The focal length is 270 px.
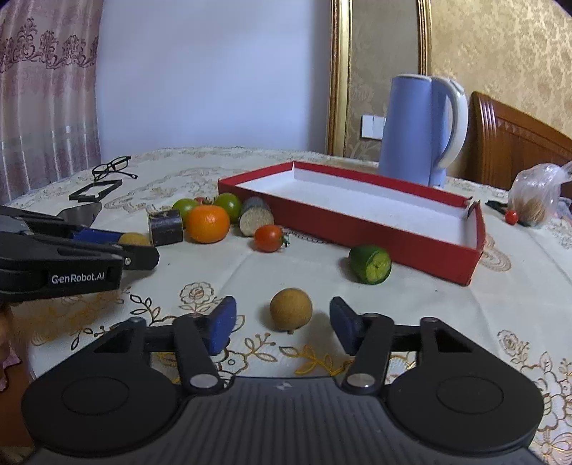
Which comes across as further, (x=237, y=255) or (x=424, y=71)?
(x=424, y=71)

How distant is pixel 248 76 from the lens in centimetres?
98.6

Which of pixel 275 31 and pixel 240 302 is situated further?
pixel 275 31

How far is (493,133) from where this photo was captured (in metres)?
0.798

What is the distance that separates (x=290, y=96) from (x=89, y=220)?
965 mm

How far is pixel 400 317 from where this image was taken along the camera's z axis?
6.65 inches

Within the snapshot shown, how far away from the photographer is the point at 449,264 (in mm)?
200

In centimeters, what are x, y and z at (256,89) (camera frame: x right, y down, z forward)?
(-11.2, -63.6, 101.1)

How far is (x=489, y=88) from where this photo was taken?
31.20 inches

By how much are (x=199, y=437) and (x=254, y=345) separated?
116 mm

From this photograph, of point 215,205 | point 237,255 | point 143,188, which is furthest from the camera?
point 143,188

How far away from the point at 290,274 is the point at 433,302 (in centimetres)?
12.0

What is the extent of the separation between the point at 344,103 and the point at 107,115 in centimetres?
120.7

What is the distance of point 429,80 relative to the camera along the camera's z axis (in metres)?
0.377

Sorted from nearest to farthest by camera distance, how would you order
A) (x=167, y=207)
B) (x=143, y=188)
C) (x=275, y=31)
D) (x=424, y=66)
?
1. (x=167, y=207)
2. (x=143, y=188)
3. (x=424, y=66)
4. (x=275, y=31)

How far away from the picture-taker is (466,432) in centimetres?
3.2

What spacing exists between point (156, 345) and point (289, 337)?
9.5 cm

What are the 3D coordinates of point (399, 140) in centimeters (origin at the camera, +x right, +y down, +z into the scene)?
(21.9, -18.6, 44.8)

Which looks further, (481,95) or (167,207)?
(481,95)

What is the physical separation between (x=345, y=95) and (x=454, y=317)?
3.107 ft

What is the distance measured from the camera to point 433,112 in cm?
39.6

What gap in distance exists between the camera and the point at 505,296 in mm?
179

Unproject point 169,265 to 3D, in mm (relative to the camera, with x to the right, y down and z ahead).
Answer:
(-101, 24, 222)
